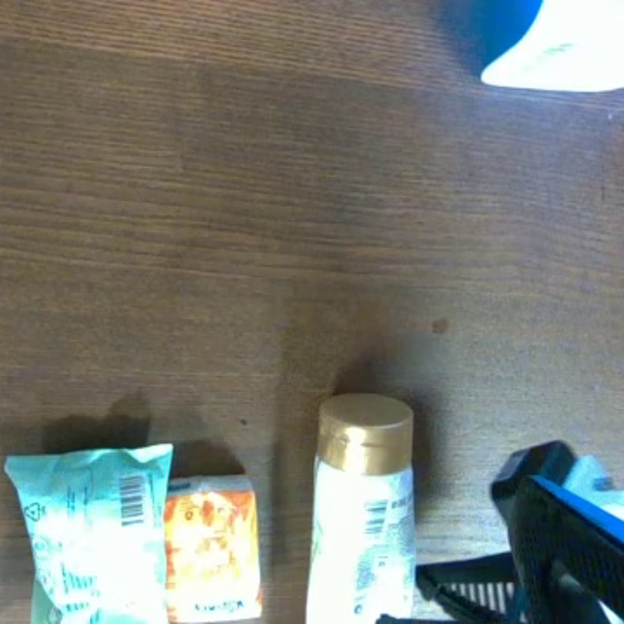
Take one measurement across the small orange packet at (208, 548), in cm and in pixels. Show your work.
Real size ≈ 4.7 cm
Edges: (167, 550), (257, 547)
Size in the image = √((257 − 167)² + (550 − 547)²) = 90 px
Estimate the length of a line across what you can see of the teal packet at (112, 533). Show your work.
Real size ≈ 6.4 cm
Edges: (30, 533), (163, 533)
Size in the image = 163 − 30 = 133 px
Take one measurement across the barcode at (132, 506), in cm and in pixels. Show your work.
Real size ≈ 2.4 cm
Edges: (132, 475), (132, 526)
Size in the image = 526 − 475 = 51 px
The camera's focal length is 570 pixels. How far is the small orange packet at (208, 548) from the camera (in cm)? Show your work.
Distance = focal length × real size ÷ size in the image = 570 × 4.7 ÷ 90 = 29.8 cm
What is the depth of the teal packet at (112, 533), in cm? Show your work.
Distance = focal length × real size ÷ size in the image = 570 × 6.4 ÷ 133 = 27.4 cm
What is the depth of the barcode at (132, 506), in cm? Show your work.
Distance = focal length × real size ÷ size in the image = 570 × 2.4 ÷ 51 = 26.8 cm
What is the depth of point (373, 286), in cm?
31.0
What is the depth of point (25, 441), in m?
0.295
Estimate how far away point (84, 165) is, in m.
0.278
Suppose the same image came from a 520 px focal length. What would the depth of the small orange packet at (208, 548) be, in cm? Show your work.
Distance = focal length × real size ÷ size in the image = 520 × 4.7 ÷ 90 = 27.2 cm
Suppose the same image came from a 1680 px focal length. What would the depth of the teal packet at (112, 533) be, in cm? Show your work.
Distance = focal length × real size ÷ size in the image = 1680 × 6.4 ÷ 133 = 80.8 cm
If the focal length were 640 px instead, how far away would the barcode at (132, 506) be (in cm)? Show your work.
Distance = focal length × real size ÷ size in the image = 640 × 2.4 ÷ 51 = 30.1 cm
